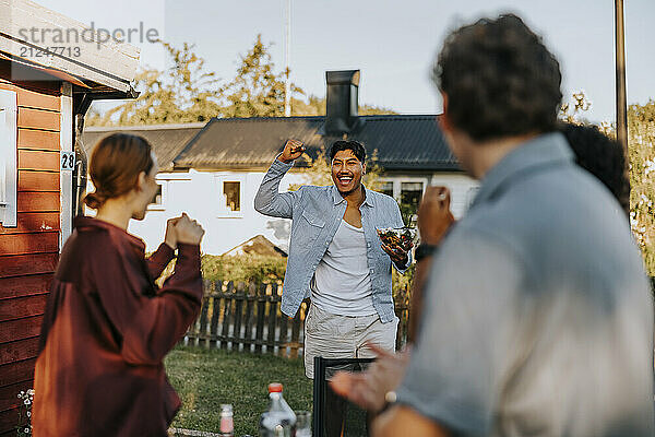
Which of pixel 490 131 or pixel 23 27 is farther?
pixel 23 27

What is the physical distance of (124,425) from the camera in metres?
2.22

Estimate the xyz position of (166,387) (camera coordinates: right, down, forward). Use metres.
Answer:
(-0.58, 0.61, 2.43)

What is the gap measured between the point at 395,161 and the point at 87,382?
19220 millimetres

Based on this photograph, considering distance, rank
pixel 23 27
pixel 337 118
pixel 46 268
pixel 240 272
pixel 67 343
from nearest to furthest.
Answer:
1. pixel 67 343
2. pixel 23 27
3. pixel 46 268
4. pixel 240 272
5. pixel 337 118

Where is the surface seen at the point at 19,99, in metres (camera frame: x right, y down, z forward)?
(-2.40, -0.92, 5.25)

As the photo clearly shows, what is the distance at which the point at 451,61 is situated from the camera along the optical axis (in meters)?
1.23

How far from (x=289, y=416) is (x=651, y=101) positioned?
16.2 meters

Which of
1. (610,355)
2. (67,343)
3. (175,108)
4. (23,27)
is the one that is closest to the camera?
(610,355)

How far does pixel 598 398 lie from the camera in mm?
1128

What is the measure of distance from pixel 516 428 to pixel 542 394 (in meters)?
0.07

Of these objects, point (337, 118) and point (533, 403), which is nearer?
point (533, 403)

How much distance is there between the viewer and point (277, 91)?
34.4 m

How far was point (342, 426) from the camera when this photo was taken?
11.2 feet

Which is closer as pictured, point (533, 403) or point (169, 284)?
point (533, 403)

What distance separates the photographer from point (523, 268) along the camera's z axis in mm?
1080

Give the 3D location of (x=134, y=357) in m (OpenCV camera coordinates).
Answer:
(-0.61, 0.44, 2.14)

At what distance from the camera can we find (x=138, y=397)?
7.36 feet

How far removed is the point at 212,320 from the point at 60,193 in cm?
533

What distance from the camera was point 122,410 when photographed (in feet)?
7.29

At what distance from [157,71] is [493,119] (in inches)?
1410

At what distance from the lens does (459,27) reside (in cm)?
131

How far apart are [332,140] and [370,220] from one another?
57.3 feet
